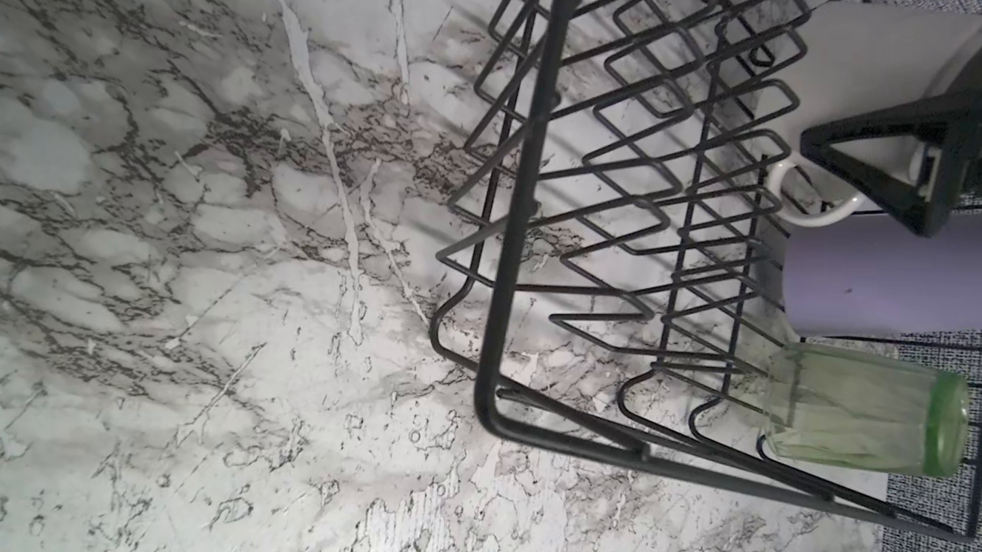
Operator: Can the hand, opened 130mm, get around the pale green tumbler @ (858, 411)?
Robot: yes
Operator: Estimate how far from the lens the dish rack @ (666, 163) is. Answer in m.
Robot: 0.326m
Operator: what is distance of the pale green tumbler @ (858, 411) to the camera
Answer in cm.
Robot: 32.1cm
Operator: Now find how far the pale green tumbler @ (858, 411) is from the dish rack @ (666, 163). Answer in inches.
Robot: 7.6in
